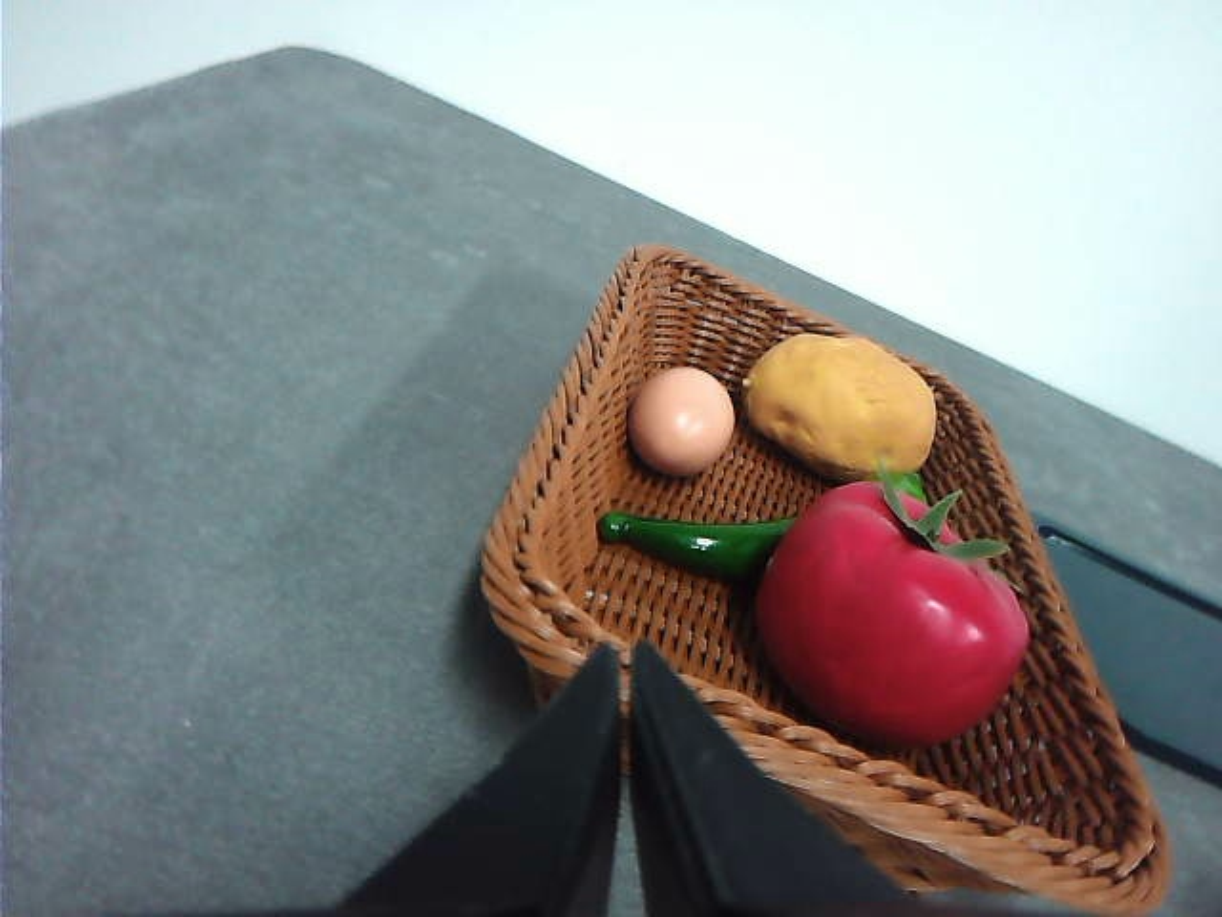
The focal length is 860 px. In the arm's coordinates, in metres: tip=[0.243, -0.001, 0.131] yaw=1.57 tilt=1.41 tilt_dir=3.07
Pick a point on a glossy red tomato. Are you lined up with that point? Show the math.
Glossy red tomato: pixel (888, 619)
Spot straight below the gripper: below the image
Error right in the image ≈ 0.099 m
Error up in the image ≈ 0.099 m
Image right, in the arm's axes = (cos(yaw), sin(yaw)) = (cos(1.57), sin(1.57)) = (0.001, 1.000)
Image up, in the arm's axes = (-sin(yaw), cos(yaw)) = (-1.000, 0.001)
Move = error right × image right + error up × image up = 0.099 × (0.001, 1.000) + 0.099 × (-1.000, 0.001) = (-0.099, 0.099) m
Goal = tip + move = (0.243, -0.001) + (-0.099, 0.099) = (0.144, 0.098) m
Length of the move = √((-0.099)² + 0.099²) = 0.140 m
Lined up (within 0.02 m)? 0.140 ≥ 0.02, so no
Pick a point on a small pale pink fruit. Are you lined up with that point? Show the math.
Small pale pink fruit: pixel (682, 419)
Spot straight below the gripper: below the image
Error right in the image ≈ 0.049 m
Error up in the image ≈ 0.211 m
Image right, in the arm's axes = (cos(yaw), sin(yaw)) = (cos(1.57), sin(1.57)) = (0.001, 1.000)
Image up, in the arm's axes = (-sin(yaw), cos(yaw)) = (-1.000, 0.001)
Move = error right × image right + error up × image up = 0.049 × (0.001, 1.000) + 0.211 × (-1.000, 0.001) = (-0.211, 0.049) m
Goal = tip + move = (0.243, -0.001) + (-0.211, 0.049) = (0.032, 0.048) m
Length of the move = √((-0.211)² + 0.049²) = 0.217 m
Lined up (within 0.02 m)? 0.217 ≥ 0.02, so no
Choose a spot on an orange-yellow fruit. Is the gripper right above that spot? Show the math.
Orange-yellow fruit: pixel (841, 402)
Spot straight below the gripper: below the image
Error right in the image ≈ 0.120 m
Error up in the image ≈ 0.251 m
Image right, in the arm's axes = (cos(yaw), sin(yaw)) = (cos(1.57), sin(1.57)) = (0.001, 1.000)
Image up, in the arm's axes = (-sin(yaw), cos(yaw)) = (-1.000, 0.001)
Move = error right × image right + error up × image up = 0.120 × (0.001, 1.000) + 0.251 × (-1.000, 0.001) = (-0.251, 0.120) m
Goal = tip + move = (0.243, -0.001) + (-0.251, 0.120) = (-0.008, 0.119) m
Length of the move = √((-0.251)² + 0.120²) = 0.278 m
Lined up (within 0.02 m)? 0.278 ≥ 0.02, so no
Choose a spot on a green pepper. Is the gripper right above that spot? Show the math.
Green pepper: pixel (695, 543)
Spot straight below the gripper: below the image
Error right in the image ≈ 0.061 m
Error up in the image ≈ 0.160 m
Image right, in the arm's axes = (cos(yaw), sin(yaw)) = (cos(1.57), sin(1.57)) = (0.001, 1.000)
Image up, in the arm's axes = (-sin(yaw), cos(yaw)) = (-1.000, 0.001)
Move = error right × image right + error up × image up = 0.061 × (0.001, 1.000) + 0.160 × (-1.000, 0.001) = (-0.160, 0.061) m
Goal = tip + move = (0.243, -0.001) + (-0.160, 0.061) = (0.083, 0.060) m
Length of the move = √((-0.160)² + 0.061²) = 0.171 m
Lined up (within 0.02 m)? 0.171 ≥ 0.02, so no
